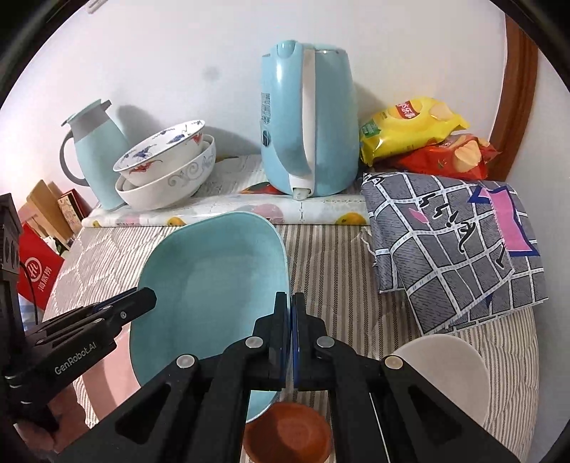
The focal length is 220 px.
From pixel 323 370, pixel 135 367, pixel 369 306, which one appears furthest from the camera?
pixel 369 306

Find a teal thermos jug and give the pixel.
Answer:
(96,150)

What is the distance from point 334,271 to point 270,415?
16.2cm

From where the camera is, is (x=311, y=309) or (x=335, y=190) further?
(x=335, y=190)

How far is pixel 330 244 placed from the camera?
0.261 meters

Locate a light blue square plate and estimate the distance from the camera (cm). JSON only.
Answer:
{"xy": [214, 281], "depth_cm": 16.5}

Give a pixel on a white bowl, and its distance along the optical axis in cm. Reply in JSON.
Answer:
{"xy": [449, 370], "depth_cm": 12.7}

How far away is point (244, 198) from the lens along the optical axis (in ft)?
0.966

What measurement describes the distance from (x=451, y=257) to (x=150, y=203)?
394 millimetres

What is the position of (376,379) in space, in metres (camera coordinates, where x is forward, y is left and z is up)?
(0.061, -0.030, -0.047)

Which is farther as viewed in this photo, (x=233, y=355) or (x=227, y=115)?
(x=227, y=115)

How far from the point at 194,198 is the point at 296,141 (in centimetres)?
22.3

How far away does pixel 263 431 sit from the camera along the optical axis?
0.133 metres

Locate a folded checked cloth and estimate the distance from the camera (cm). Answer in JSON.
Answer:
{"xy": [456, 246], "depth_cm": 18.9}

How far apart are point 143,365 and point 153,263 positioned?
0.090 meters

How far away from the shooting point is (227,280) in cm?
16.2

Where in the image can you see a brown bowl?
[287, 438]

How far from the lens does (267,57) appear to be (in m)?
0.190

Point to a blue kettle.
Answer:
[306, 121]

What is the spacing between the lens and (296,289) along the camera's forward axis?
0.761ft

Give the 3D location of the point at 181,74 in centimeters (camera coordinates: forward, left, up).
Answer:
(28.0, 20.0, 31.2)

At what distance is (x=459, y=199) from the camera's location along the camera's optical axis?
19.5 cm

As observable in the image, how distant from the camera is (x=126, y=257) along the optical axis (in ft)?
0.940
